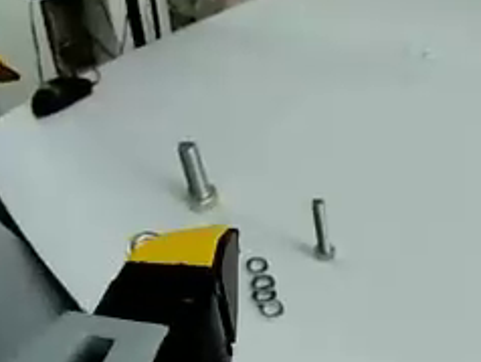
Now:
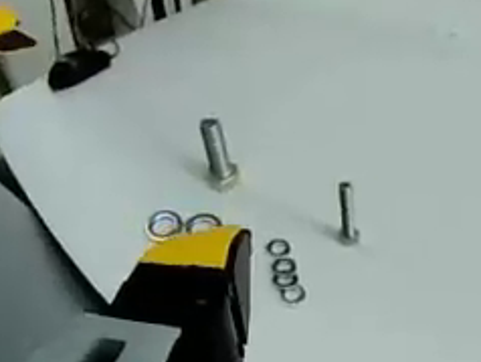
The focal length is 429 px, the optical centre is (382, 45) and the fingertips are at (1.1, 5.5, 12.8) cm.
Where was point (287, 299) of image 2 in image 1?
[266, 314]
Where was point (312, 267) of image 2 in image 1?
[289, 284]
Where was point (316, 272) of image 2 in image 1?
[293, 288]
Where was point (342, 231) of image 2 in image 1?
[318, 247]
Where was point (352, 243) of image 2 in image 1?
[328, 259]
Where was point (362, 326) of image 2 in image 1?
[341, 339]
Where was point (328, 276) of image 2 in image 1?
[306, 292]
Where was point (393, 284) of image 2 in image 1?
[369, 297]
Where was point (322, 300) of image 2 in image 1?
[300, 315]
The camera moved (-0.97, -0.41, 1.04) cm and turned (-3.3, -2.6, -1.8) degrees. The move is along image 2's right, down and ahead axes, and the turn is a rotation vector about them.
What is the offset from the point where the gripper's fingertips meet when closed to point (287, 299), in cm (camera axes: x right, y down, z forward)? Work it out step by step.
Same point in image 1: (266, 314)
Lens distortion: too large to triangulate
Estimated depth ≈ 26.4 cm
Right of the camera ≈ -6.9 cm
Down from the camera ≈ 18.3 cm
From the fingertips = (right, down, depth) − fingertips = (-6.9, 18.3, 26.4) − (1.1, 5.5, 12.8) = (-8.0, 12.8, 13.6) cm
Between the fingers? no
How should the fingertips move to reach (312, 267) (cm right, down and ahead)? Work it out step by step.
Same point in image 1: (289, 284)
Lens distortion: too large to triangulate
Estimated depth ≈ 29.2 cm
Right of the camera ≈ -5.4 cm
Down from the camera ≈ 16.9 cm
From the fingertips = (right, down, depth) − fingertips = (-5.4, 16.9, 29.2) − (1.1, 5.5, 12.8) = (-6.5, 11.4, 16.4) cm
Between the fingers? no
